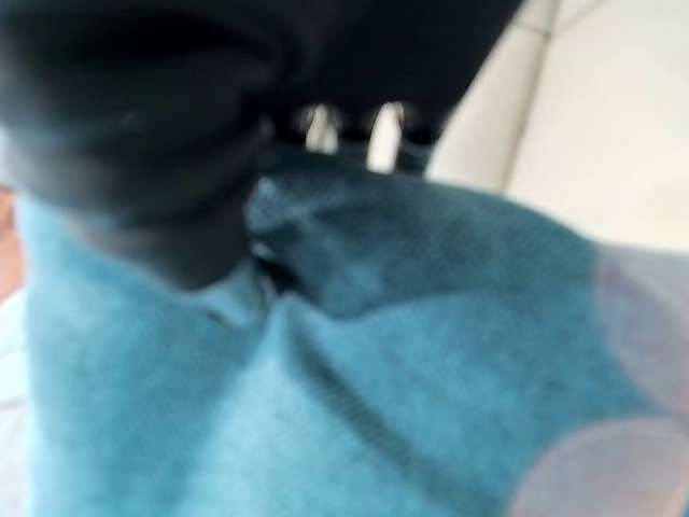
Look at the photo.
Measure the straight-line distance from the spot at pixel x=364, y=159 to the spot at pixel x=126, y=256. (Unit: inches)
3 in
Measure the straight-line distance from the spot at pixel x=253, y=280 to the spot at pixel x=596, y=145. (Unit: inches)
20 in
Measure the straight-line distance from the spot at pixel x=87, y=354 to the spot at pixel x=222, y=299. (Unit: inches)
2 in
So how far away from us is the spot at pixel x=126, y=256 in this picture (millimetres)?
65 mm
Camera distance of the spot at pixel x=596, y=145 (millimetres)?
411 mm
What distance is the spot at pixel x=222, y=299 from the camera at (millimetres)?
82 mm
